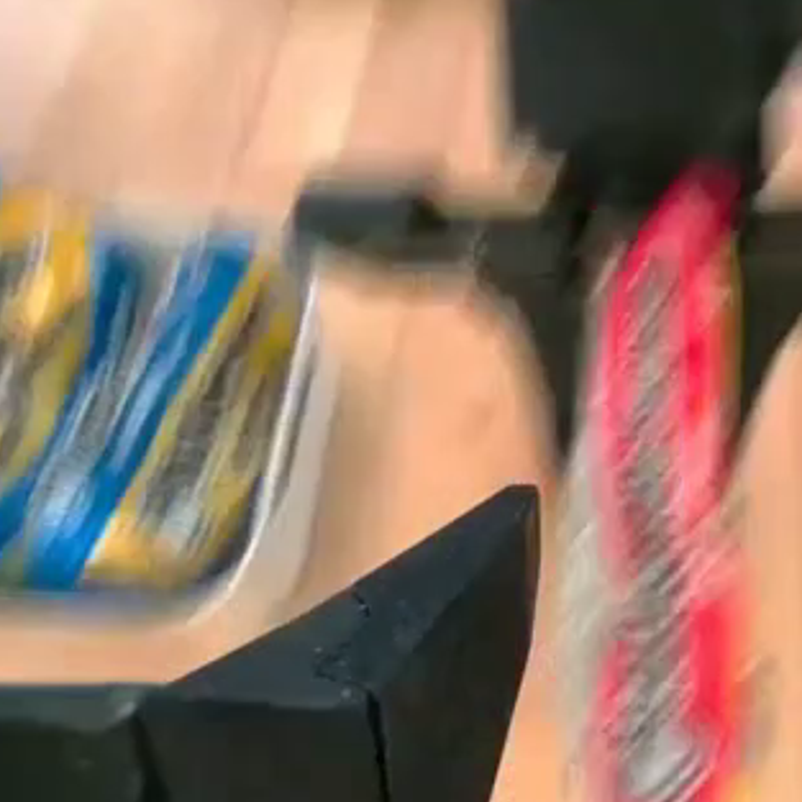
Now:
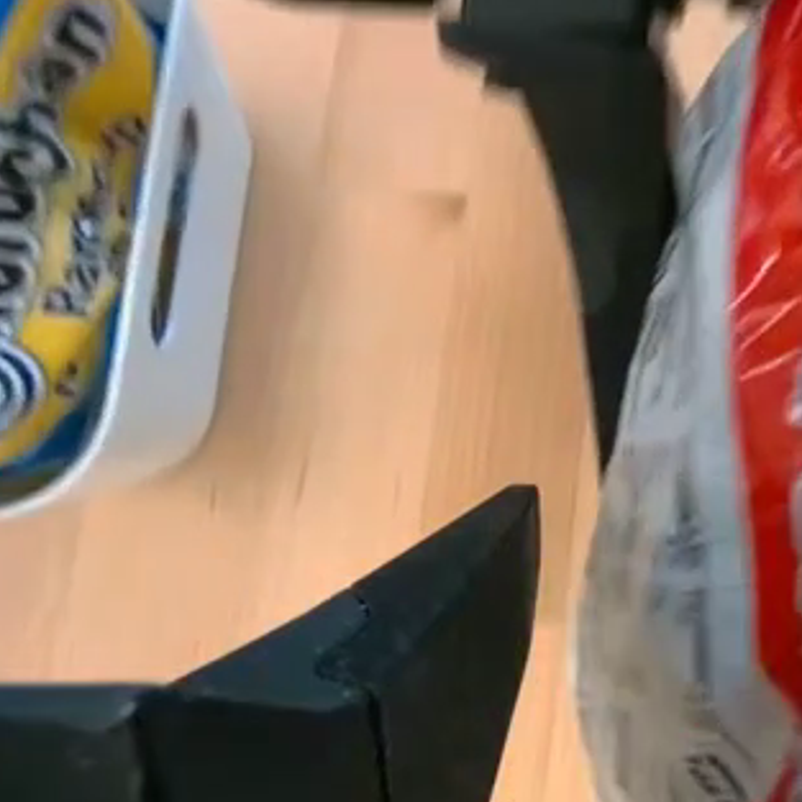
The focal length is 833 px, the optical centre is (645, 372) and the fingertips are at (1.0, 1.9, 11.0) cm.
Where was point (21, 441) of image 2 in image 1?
[196, 564]
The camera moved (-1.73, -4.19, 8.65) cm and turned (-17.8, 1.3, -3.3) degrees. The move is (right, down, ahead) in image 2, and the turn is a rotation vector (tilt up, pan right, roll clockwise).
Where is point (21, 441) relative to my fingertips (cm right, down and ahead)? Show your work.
Same point in image 1: (196, 564)
Lens distortion: small
Without the rotation = (196, 564) rotated by (17.8, -1.3, 3.3) degrees = (177, 276)
Parallax in y = 276 - 441 = -165 px
Pixels from centre = 276 - 372 = -96 px
Depth = (focal length * move down - pixels from centre * move ahead) / parallax = (833 * (-4.19) - (-96) * 8.65) / (-165) = (-3490.27 - (-830.4)) / (-165) = -2659.87 / (-165) = 16.1 cm
Right of the camera ~ -12.2 cm
Down from the camera ~ 1.4 cm
From the fingertips = (right, down, depth) - fingertips = (-12.2, 1.4, 16.1) - (1.0, 1.9, 11.0) = (-13.2, -0.5, 5.1) cm
Would the fingertips close on that exact spot? no
